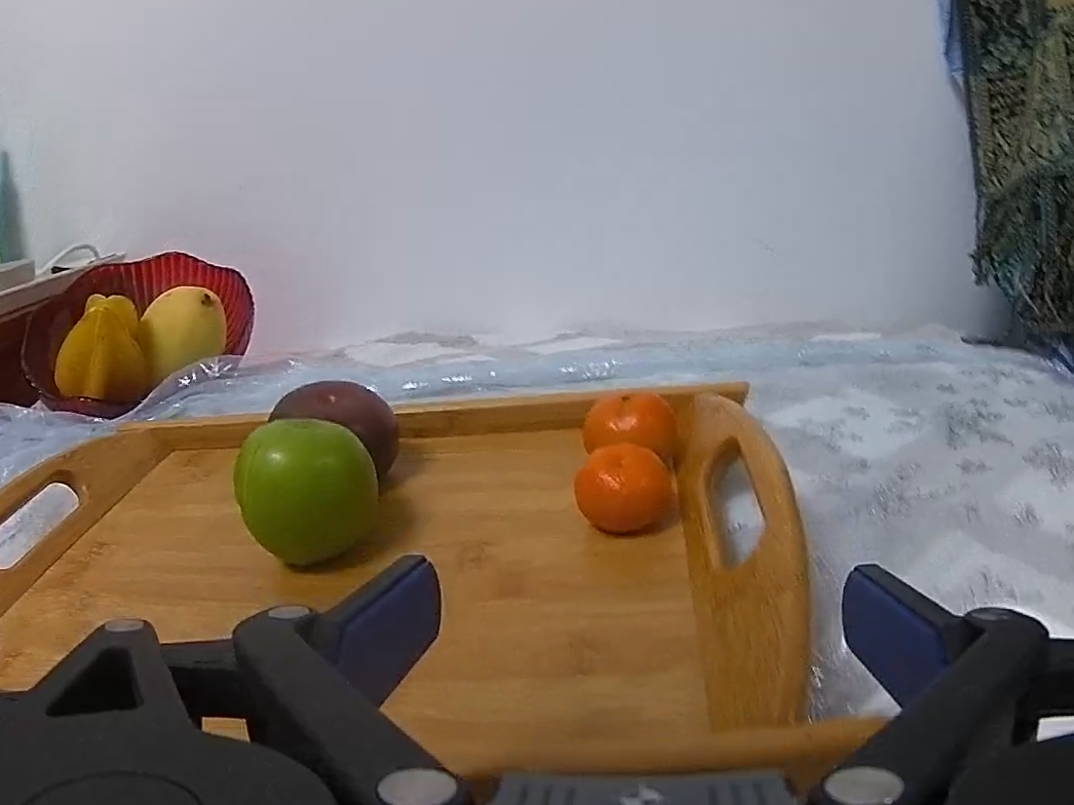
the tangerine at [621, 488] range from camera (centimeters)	28.7
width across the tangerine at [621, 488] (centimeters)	3.8
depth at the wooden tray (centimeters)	23.0
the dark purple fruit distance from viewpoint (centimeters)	33.4
